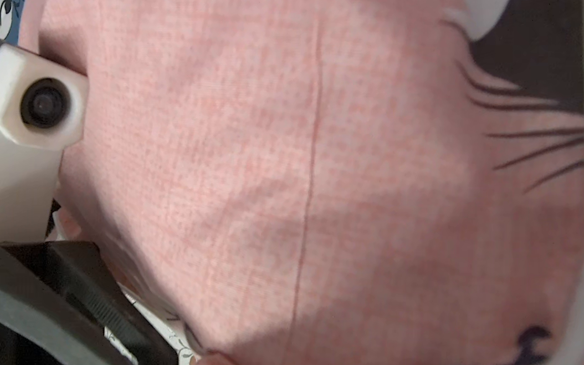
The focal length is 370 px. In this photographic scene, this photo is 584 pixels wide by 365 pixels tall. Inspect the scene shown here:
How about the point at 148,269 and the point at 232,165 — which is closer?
the point at 232,165

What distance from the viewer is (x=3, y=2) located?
480mm

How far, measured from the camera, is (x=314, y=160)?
79 mm

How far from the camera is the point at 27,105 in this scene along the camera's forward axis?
118 mm

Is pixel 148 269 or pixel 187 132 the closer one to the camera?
pixel 187 132

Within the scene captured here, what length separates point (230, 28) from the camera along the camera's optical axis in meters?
0.08

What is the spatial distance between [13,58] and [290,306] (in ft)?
0.39

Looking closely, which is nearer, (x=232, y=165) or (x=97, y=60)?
(x=232, y=165)

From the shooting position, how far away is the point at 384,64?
0.245 ft

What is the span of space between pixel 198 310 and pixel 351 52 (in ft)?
0.24

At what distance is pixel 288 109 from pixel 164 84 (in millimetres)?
42

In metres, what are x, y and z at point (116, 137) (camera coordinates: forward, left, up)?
(0.123, 0.062, 0.015)

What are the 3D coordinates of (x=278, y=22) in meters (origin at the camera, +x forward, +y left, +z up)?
(0.076, 0.003, 0.030)

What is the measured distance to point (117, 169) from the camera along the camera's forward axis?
0.408ft

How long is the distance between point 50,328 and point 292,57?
0.09 meters

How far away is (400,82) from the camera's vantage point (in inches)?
2.98

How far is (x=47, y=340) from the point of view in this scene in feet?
0.30

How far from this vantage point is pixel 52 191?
5.86 inches

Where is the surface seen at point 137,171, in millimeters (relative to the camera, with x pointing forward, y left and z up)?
(116, 52, 4)
